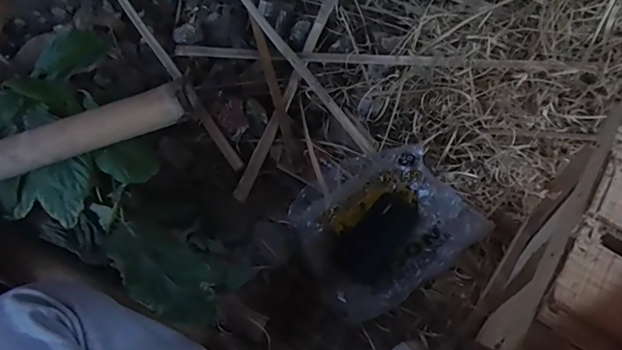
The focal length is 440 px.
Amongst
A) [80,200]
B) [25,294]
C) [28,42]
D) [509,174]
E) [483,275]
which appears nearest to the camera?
[25,294]

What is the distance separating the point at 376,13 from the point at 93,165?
0.74m

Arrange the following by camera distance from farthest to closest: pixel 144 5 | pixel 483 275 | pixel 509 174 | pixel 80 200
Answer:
pixel 144 5, pixel 509 174, pixel 483 275, pixel 80 200

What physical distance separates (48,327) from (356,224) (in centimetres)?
47.8

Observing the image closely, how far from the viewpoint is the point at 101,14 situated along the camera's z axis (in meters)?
1.07

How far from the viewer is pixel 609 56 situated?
84.1cm

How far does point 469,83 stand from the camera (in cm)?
89.3

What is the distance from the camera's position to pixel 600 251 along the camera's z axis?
359 millimetres

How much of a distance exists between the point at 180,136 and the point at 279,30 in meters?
0.34

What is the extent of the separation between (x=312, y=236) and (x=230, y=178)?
0.691ft

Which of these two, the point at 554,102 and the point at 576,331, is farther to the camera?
the point at 554,102

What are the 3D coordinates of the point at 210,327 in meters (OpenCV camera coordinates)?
(-0.136, 0.208, 0.608)

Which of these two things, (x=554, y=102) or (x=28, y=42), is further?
(x=28, y=42)

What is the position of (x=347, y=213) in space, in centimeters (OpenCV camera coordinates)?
(6.4, 6.8, 77.3)

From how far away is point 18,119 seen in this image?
2.188ft

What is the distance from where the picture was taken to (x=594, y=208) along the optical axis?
0.39 m

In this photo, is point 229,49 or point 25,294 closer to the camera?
point 25,294

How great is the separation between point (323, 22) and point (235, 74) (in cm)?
25.1

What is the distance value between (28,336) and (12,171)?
0.906 feet

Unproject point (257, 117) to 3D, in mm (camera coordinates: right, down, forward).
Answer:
(-107, -118, 901)

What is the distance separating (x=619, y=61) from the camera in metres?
0.82

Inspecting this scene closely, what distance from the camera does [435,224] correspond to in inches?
29.51

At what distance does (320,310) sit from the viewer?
70.7 centimetres
